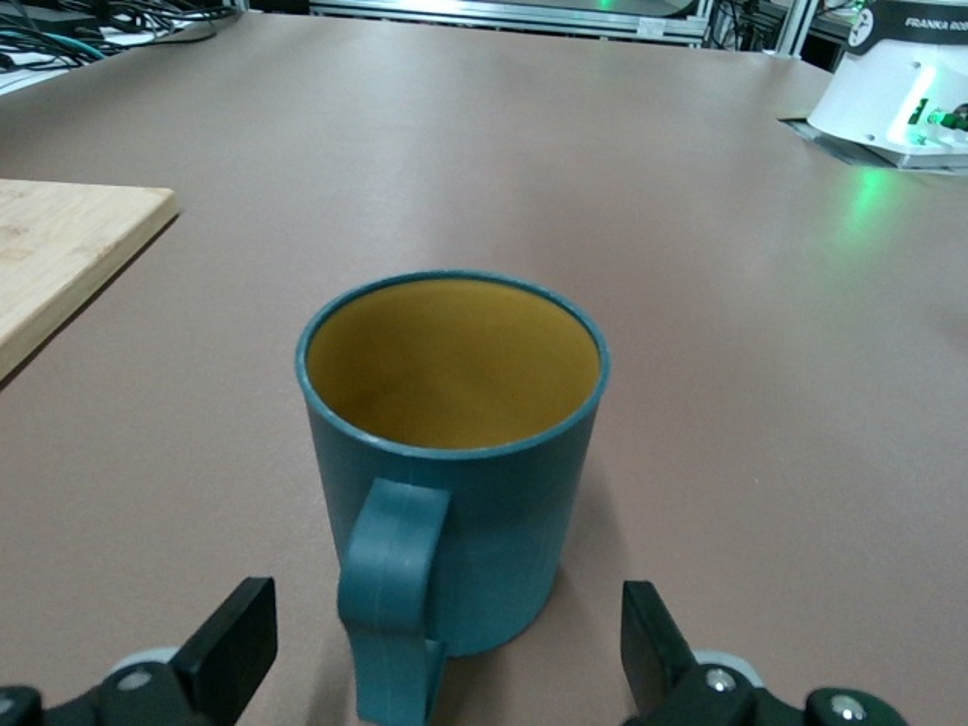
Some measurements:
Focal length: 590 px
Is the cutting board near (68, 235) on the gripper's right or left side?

That's left.

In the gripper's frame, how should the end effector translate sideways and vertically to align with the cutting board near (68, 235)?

You'd move 25 centimetres to the left and 13 centimetres up.

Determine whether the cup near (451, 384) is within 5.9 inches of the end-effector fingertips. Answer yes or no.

yes

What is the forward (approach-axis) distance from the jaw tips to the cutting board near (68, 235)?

20 centimetres more.

